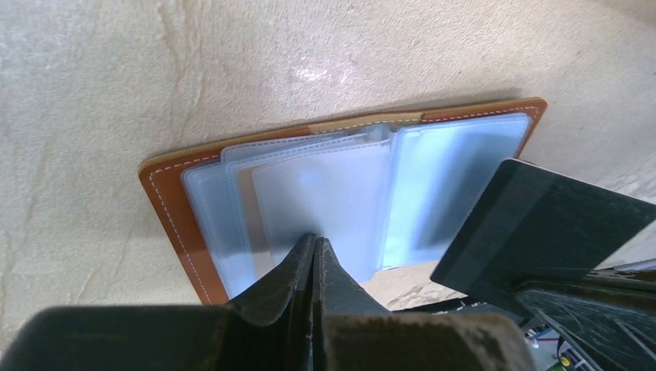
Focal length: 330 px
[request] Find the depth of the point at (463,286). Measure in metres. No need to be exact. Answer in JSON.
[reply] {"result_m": 0.17}
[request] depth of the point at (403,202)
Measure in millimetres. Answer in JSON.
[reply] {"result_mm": 153}
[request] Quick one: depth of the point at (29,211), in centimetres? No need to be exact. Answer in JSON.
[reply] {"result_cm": 10}
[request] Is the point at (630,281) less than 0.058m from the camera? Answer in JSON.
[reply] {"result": false}
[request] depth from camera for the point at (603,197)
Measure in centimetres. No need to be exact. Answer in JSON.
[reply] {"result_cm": 12}
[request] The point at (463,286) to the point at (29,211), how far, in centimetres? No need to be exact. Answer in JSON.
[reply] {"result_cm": 18}
